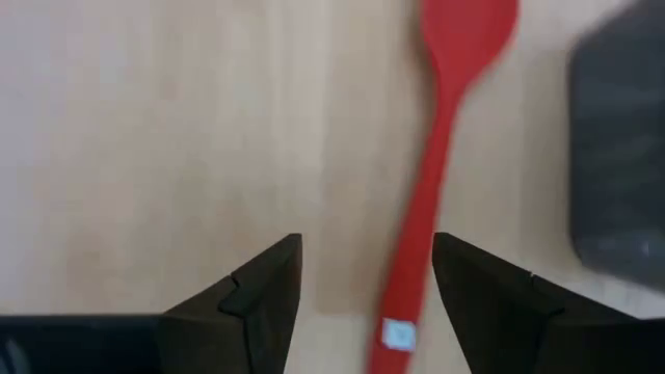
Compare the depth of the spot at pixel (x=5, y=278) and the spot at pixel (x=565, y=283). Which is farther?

The spot at pixel (x=565, y=283)

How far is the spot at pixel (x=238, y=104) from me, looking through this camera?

Approximately 5.3 inches

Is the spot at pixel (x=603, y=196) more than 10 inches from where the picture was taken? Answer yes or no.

No

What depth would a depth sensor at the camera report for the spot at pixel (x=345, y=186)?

Approximately 5.6 inches

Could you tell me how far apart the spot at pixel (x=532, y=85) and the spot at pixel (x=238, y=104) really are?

Approximately 5.4 inches

